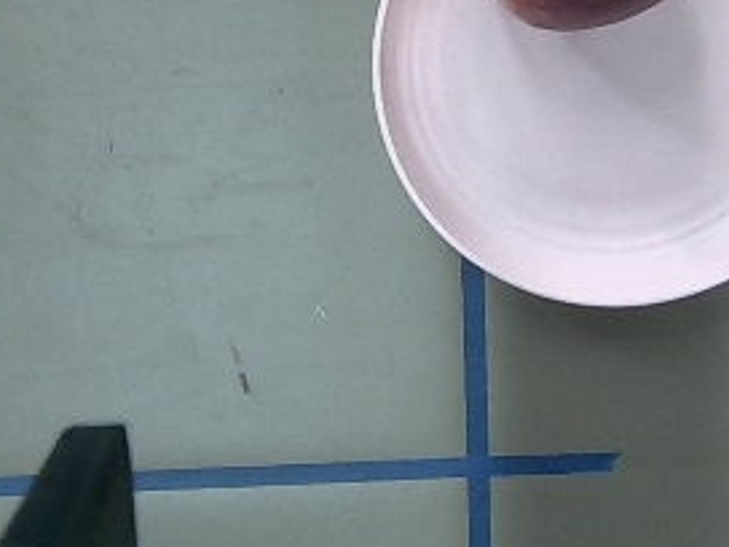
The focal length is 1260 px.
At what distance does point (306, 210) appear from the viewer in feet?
1.760

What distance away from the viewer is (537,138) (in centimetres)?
51.7

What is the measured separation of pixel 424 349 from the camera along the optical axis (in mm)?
554

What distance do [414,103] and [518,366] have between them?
12.9cm

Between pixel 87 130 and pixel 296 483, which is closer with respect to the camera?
pixel 87 130

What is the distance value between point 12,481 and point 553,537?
0.245m

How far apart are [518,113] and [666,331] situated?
11.9 cm

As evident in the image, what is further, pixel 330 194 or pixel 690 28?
pixel 330 194

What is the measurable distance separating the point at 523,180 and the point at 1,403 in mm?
250

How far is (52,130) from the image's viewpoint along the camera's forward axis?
1.737 ft

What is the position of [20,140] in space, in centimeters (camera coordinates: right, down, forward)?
(-14.5, -5.6, 53.1)

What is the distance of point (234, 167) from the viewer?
0.532 meters

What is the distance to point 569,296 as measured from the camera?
514 millimetres

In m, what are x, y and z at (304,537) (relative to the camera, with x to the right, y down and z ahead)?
(-0.027, 0.119, 0.585)

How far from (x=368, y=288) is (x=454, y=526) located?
0.393 ft

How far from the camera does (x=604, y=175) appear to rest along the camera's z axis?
521 mm

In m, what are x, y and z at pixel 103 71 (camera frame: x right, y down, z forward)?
(-0.109, -0.084, 0.521)

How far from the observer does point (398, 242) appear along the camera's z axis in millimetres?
540

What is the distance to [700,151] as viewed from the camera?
1.696 feet

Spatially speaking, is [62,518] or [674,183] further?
[674,183]

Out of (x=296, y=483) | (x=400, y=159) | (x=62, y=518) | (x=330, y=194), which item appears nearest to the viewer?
(x=62, y=518)

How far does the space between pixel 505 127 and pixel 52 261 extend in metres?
0.202

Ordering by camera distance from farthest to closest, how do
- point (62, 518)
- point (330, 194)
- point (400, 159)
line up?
point (330, 194), point (400, 159), point (62, 518)
